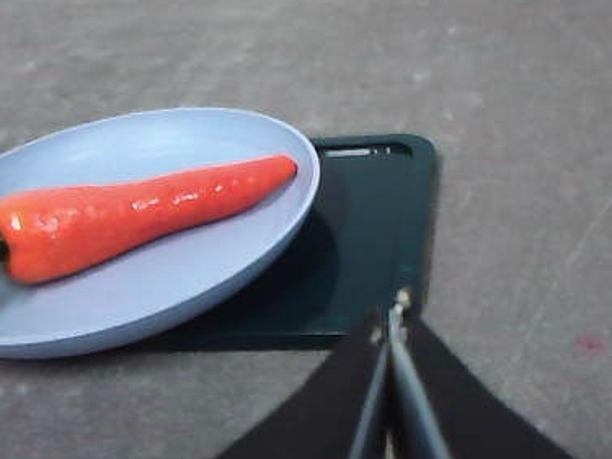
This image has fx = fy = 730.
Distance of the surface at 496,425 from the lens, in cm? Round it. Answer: 9 cm
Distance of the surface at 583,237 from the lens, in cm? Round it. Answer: 33 cm
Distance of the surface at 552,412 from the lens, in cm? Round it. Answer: 26 cm
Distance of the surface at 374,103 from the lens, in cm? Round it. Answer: 48 cm
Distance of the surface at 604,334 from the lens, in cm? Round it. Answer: 28 cm
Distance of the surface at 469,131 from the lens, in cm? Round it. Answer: 43 cm
